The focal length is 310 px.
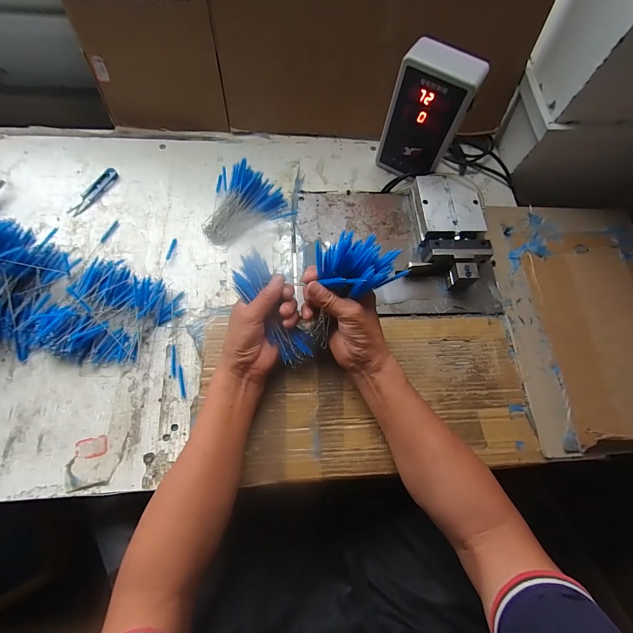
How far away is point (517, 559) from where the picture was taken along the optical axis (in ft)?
0.96

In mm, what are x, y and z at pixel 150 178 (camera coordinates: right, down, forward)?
(-293, -243, 544)

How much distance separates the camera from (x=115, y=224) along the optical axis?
502 millimetres

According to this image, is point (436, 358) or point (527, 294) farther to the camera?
point (527, 294)

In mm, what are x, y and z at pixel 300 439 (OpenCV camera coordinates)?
(-21, 159, 398)

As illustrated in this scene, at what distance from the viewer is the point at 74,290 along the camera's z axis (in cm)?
41.7

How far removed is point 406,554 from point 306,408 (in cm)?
27.0

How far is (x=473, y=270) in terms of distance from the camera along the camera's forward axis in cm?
45.2

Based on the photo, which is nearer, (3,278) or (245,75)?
(3,278)

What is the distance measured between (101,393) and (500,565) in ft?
1.61

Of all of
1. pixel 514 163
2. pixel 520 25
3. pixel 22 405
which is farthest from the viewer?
pixel 514 163

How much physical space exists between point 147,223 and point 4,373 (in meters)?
0.28

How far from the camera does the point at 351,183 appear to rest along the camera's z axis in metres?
0.56

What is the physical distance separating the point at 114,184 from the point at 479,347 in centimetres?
65.7

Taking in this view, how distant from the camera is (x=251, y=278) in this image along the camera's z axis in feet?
1.30

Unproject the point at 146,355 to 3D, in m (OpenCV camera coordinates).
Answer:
(-0.235, 0.054, 0.426)

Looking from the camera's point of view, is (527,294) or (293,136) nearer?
(527,294)

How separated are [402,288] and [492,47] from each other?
432mm

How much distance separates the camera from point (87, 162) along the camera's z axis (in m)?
0.55

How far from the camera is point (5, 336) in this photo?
40.8 cm

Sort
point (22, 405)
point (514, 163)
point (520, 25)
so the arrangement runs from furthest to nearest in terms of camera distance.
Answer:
point (514, 163) → point (520, 25) → point (22, 405)

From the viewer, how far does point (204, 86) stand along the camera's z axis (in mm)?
544

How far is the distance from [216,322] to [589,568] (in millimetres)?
967
